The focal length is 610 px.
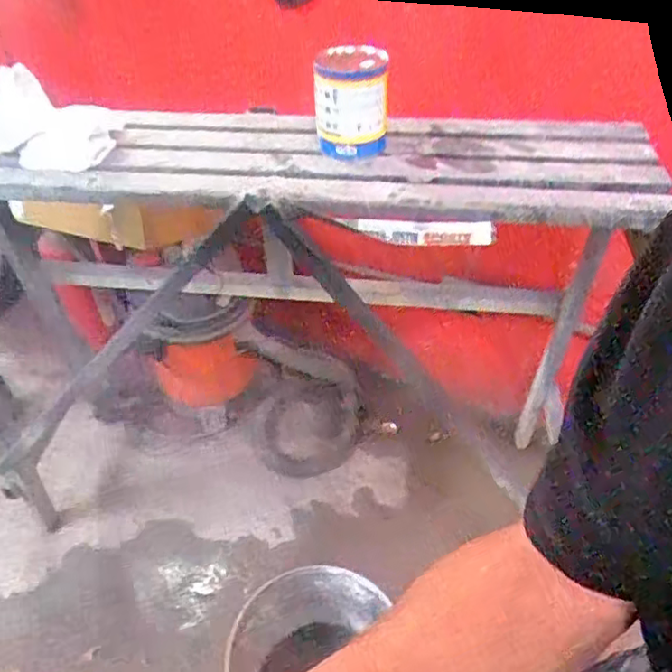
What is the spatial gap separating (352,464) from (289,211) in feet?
3.010

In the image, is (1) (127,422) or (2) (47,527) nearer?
(2) (47,527)

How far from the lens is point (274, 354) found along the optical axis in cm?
164.0

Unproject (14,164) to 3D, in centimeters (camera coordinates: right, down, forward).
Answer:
(-49.6, -26.4, 94.2)

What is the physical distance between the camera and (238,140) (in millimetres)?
976

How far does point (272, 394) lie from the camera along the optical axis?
1.695 metres

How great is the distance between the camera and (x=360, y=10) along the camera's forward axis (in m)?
0.933

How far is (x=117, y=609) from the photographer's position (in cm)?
135.1

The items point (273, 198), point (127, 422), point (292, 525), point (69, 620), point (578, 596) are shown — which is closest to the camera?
point (578, 596)

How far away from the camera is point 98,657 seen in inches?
51.83

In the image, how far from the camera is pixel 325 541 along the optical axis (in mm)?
1545

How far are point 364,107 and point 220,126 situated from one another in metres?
0.267

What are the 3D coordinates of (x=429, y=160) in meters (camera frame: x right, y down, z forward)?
(0.139, -0.261, 0.910)

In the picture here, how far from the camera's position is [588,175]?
0.847 m

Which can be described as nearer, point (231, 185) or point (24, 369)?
point (231, 185)

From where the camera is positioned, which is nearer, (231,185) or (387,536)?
(231,185)

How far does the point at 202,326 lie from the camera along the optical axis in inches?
58.33

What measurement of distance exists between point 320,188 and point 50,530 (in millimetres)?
1155

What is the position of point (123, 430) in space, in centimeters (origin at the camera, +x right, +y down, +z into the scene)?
(-59.6, 26.4, 171.3)

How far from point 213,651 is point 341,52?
4.155 ft

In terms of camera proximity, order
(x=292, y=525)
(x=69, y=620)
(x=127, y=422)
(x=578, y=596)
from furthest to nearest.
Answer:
1. (x=127, y=422)
2. (x=292, y=525)
3. (x=69, y=620)
4. (x=578, y=596)

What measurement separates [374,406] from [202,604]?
63.6cm

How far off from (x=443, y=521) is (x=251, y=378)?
2.124 feet
